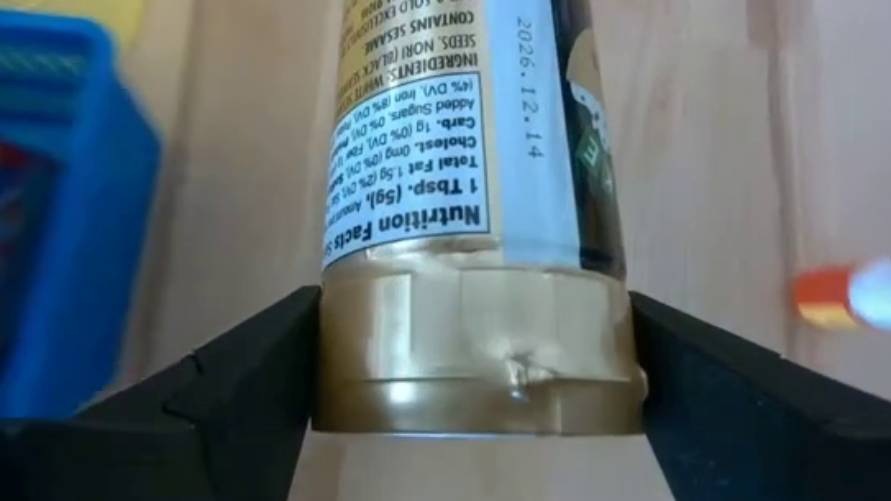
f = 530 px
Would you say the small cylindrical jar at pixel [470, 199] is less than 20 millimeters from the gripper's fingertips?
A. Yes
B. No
B. No
